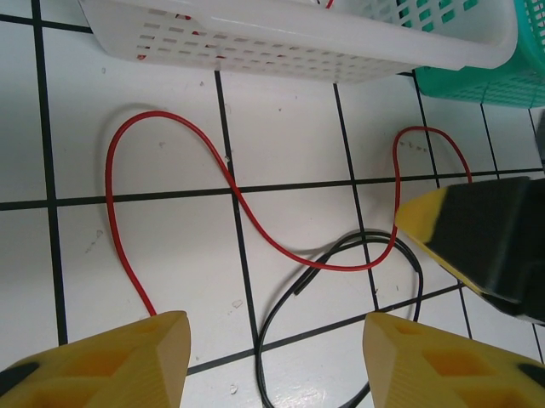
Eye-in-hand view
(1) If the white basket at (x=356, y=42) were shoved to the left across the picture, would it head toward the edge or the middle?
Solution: The middle.
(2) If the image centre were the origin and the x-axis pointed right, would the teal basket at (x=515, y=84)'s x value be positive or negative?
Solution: Positive.
